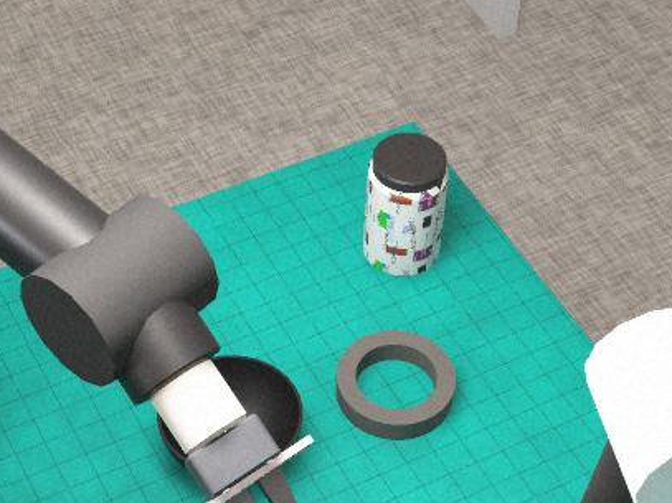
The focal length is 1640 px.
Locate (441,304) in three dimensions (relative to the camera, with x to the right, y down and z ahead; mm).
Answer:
(104, 52, 1610)

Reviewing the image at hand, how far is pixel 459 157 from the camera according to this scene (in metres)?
2.681

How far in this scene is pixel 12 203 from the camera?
108.2cm

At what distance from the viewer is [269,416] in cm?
149.8

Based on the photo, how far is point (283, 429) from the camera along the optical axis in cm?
148.3

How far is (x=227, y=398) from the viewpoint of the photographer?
1075mm

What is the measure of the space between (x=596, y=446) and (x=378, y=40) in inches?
58.25

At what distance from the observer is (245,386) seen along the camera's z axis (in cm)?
150.7

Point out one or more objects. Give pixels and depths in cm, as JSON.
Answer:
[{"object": "jar", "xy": [405, 203], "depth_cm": 154.8}]

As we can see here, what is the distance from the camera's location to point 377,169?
1546 millimetres

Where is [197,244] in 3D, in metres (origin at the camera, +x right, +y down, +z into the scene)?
(-0.092, -0.004, 1.085)

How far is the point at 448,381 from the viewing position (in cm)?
151.6
